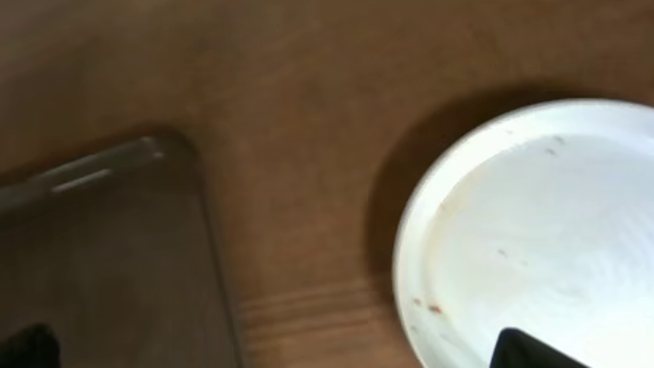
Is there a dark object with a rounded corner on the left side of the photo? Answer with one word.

Yes

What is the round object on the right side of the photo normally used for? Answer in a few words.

Holding or serving food

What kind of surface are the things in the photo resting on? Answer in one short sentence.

They are resting on a brown surface that looks like wood.

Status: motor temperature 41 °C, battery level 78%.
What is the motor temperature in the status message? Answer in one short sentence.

The motor temperature is 41 °C.

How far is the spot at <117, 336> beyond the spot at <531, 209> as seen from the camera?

2.0in

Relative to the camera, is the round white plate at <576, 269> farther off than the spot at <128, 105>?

no

